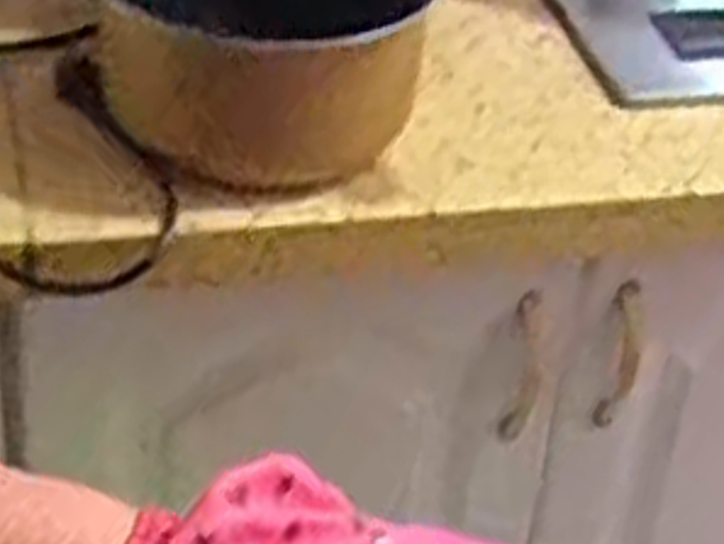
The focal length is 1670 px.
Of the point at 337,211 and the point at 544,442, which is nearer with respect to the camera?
the point at 337,211

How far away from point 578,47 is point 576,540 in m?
0.374

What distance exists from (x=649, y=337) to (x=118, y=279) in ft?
1.243

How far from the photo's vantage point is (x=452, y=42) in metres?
1.132

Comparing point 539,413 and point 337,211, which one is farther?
point 539,413

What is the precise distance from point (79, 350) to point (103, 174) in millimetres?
103

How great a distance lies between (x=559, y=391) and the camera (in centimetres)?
113.0

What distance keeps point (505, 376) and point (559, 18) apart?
0.801 ft

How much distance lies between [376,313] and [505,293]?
0.288 ft

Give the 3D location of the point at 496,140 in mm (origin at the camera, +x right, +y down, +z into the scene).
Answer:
(83, -81, 1025)

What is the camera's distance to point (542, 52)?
1.097m

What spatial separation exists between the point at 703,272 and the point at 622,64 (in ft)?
0.497

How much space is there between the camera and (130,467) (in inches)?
41.24

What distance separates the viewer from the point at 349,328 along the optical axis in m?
1.011

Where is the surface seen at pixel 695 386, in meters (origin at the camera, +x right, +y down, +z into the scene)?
(0.235, 0.081, 1.170)

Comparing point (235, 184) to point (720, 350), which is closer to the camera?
point (235, 184)

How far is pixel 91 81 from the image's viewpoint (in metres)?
1.008

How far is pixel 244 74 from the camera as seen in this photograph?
92.5 cm

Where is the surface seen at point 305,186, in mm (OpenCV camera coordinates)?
(-32, -49, 952)

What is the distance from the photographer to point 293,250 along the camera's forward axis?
3.119 feet

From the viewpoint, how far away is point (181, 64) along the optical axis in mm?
931
